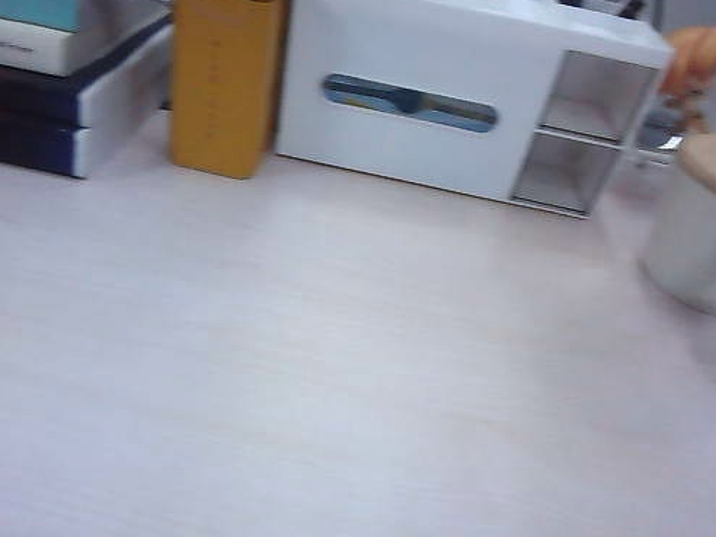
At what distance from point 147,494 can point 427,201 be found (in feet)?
0.94

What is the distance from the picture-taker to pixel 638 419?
0.32 metres

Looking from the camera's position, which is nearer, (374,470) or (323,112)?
(374,470)

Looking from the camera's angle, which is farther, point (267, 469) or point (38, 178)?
point (38, 178)

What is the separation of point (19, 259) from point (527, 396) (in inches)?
10.20

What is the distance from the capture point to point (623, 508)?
0.889ft

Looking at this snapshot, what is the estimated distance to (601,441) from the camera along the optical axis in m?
0.30

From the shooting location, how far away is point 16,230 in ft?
1.14

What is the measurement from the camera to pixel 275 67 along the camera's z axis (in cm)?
42.8

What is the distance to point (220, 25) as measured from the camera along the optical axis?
0.39m

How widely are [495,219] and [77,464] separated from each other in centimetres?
31.2

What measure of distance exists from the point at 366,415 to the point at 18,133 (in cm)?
27.2

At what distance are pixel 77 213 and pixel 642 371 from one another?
1.041 feet

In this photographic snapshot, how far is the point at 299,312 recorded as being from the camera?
33.6cm

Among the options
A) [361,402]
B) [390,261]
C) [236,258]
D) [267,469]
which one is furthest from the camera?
[390,261]

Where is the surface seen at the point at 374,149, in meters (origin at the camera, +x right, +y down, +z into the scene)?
(0.012, -0.083, 0.465)

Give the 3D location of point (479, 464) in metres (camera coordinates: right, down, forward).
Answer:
(0.050, 0.082, 0.275)

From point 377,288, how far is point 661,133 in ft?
1.07

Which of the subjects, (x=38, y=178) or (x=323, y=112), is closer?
(x=38, y=178)

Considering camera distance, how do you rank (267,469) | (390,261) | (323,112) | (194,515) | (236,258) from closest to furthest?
1. (194,515)
2. (267,469)
3. (236,258)
4. (390,261)
5. (323,112)

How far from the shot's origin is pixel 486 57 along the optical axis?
16.61 inches

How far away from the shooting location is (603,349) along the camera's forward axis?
14.02 inches

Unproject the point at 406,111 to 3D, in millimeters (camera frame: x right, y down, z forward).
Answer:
(32, -105, 448)
